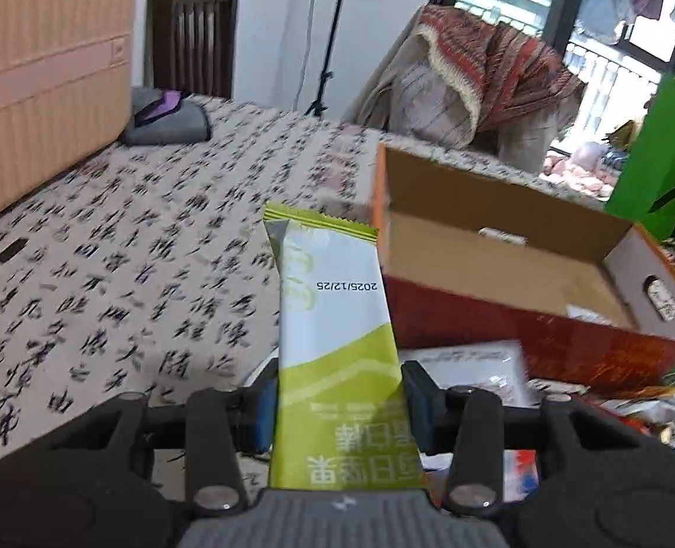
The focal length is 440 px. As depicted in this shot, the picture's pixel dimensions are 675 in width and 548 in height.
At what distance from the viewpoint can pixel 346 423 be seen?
0.386ft

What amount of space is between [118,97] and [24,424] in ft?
1.231

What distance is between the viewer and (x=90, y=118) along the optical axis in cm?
39.1

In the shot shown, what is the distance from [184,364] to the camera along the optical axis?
25.3cm

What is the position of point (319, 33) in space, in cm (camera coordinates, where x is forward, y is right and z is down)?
(155.9, -7.6, -95.1)

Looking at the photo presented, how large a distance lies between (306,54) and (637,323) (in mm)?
1610

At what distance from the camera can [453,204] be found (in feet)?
1.487

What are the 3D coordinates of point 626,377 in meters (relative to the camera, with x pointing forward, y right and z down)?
(0.280, 0.223, 0.082)

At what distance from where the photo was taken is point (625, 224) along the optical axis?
1.438ft

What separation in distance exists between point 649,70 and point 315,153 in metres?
3.937

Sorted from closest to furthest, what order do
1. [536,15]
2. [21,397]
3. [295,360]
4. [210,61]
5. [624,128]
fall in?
[295,360] < [21,397] < [210,61] < [536,15] < [624,128]

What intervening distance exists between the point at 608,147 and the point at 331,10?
288.8 centimetres

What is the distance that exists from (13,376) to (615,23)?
288.3 centimetres

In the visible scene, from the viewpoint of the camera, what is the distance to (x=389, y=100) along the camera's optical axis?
114.5 cm

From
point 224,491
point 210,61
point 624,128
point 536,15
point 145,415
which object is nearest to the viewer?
point 224,491

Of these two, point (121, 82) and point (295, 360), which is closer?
point (295, 360)

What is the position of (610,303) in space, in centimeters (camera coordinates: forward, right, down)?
(40.9, 29.5, 3.4)

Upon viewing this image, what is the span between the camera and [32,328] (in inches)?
9.45

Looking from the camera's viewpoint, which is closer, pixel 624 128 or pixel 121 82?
pixel 121 82

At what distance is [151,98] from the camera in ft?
1.717

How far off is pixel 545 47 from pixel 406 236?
3.282 ft

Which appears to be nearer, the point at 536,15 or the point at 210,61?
the point at 210,61

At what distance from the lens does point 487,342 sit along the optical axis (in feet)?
0.849
